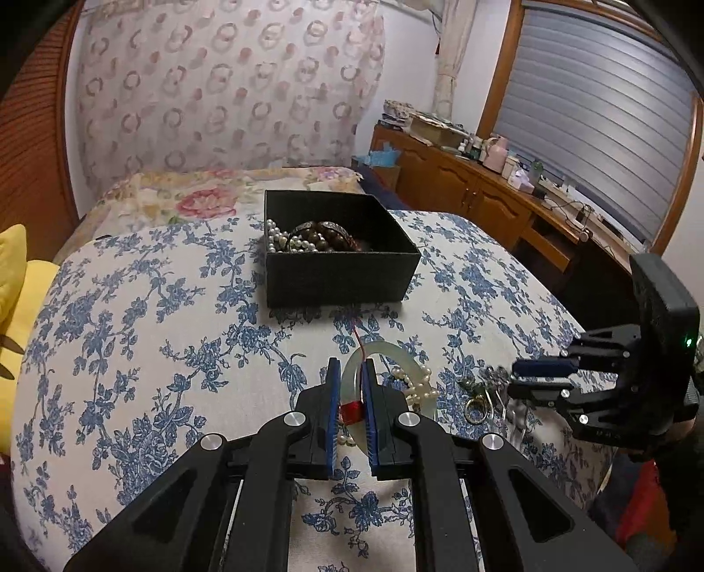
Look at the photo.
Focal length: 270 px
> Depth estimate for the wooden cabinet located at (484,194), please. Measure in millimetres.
About 1306 millimetres.
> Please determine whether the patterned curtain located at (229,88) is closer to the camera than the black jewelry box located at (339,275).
nope
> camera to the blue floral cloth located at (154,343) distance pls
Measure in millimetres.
About 169 millimetres from the camera.
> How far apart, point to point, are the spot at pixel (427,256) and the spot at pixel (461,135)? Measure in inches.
68.0 inches or so.
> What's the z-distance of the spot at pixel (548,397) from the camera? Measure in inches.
Maybe 6.0 inches.
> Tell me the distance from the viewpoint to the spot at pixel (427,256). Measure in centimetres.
About 34.3 centimetres from the camera.
